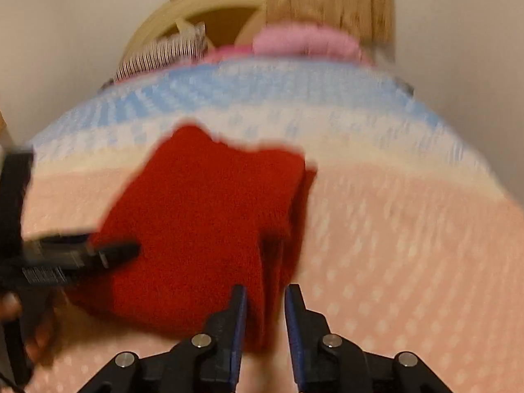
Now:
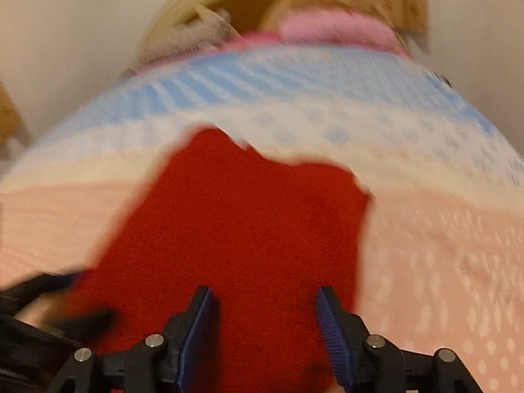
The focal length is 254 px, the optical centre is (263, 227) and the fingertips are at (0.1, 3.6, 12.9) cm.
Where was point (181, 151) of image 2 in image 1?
[166, 141]
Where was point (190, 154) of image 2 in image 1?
[174, 144]
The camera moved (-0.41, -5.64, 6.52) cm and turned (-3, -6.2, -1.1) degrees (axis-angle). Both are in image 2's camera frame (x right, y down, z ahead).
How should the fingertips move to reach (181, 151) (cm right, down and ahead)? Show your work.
Same point in image 1: (166, 141)
Lens distortion: too large to triangulate
Depth by eye: about 25.4 cm
Right of the camera: about -8.8 cm
Down from the camera: about -8.1 cm
From the fingertips = (right, down, depth) - fingertips = (-8.8, -8.1, 25.4) - (0.1, 3.6, 12.9) = (-8.9, -11.7, 12.5) cm
Would closing now pinch that exact spot? no
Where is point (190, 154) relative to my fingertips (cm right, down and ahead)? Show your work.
Same point in image 1: (174, 144)
Lens distortion: too large to triangulate
Depth by eye: about 24.8 cm
Right of the camera: about -7.6 cm
Down from the camera: about -7.5 cm
From the fingertips = (right, down, depth) - fingertips = (-7.6, -7.5, 24.8) - (0.1, 3.6, 12.9) = (-7.7, -11.1, 11.9) cm
Would closing now pinch that exact spot? no
